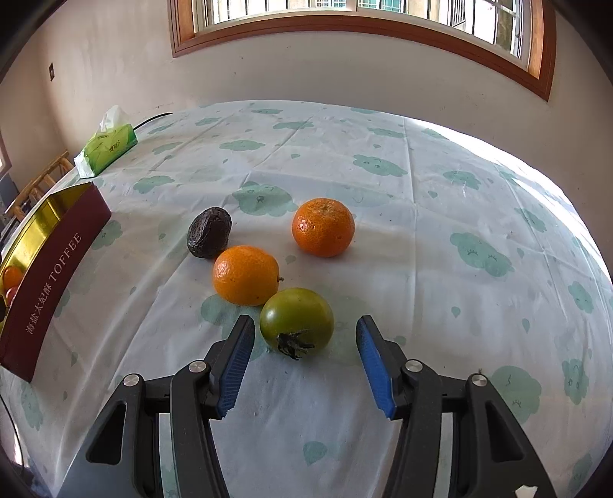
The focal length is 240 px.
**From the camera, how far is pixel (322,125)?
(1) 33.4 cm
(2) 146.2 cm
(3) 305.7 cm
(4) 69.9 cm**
1

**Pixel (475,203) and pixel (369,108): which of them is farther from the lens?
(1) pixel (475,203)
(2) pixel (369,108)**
2

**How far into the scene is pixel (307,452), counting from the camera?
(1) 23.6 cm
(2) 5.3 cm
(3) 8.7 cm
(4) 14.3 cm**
3

